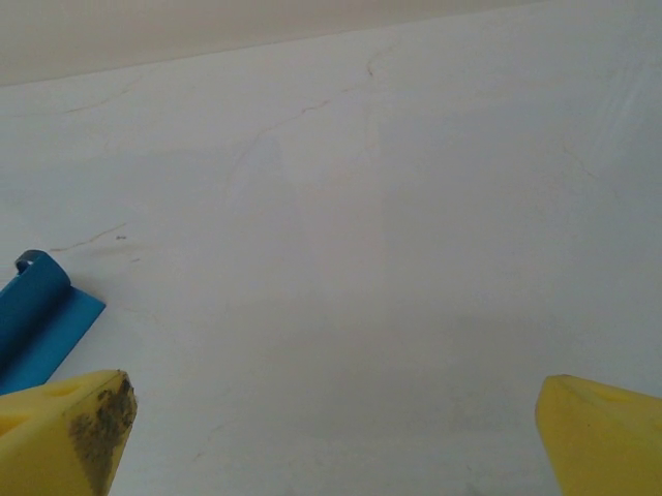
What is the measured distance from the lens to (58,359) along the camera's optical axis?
195 millimetres

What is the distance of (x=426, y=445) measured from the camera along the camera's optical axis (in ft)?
0.492

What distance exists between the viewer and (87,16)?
1.244 feet

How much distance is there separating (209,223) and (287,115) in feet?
0.363

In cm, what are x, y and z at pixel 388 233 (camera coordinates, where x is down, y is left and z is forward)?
(-0.8, -3.2, 21.6)

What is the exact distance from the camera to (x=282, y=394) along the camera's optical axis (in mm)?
170

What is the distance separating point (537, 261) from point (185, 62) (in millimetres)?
352

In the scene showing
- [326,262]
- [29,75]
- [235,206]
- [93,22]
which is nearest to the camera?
[326,262]

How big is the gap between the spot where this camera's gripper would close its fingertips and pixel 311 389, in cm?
8.1

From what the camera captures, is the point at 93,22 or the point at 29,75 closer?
the point at 93,22

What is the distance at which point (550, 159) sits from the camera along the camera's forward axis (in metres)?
0.234

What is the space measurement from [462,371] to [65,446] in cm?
13.9

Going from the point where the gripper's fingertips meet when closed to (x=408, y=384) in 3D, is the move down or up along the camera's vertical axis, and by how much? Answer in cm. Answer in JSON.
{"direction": "down", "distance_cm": 2.2}

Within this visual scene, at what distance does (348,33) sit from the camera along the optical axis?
37.1cm

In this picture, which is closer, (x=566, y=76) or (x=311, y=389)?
(x=311, y=389)

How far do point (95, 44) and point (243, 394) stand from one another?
0.401m

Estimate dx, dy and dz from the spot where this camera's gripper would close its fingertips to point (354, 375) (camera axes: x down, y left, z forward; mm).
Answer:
(20, -9, 77)

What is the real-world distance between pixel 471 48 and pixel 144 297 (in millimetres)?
303

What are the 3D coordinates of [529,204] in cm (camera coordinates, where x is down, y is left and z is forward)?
(-2.3, -10.6, 21.5)

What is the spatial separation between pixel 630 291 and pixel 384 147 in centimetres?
15.4

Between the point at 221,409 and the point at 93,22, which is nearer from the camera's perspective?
the point at 221,409

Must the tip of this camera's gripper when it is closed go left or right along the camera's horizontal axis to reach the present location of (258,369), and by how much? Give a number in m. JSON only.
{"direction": "left", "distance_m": 0.033}

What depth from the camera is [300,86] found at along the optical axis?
1.061 feet

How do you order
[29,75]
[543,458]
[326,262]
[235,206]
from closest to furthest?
1. [543,458]
2. [326,262]
3. [235,206]
4. [29,75]

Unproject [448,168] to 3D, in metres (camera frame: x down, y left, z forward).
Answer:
(-0.047, -0.071, 0.241)

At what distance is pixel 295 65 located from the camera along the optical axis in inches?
13.59

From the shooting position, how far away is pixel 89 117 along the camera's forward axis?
34.2 centimetres
